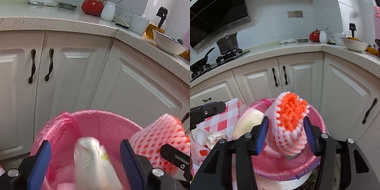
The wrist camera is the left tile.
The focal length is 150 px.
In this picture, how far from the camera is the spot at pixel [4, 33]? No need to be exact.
14 in, roughly.
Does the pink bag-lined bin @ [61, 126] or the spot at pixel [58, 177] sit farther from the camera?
The spot at pixel [58, 177] is further.
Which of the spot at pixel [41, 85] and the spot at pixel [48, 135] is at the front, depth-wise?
The spot at pixel [48, 135] is nearer.
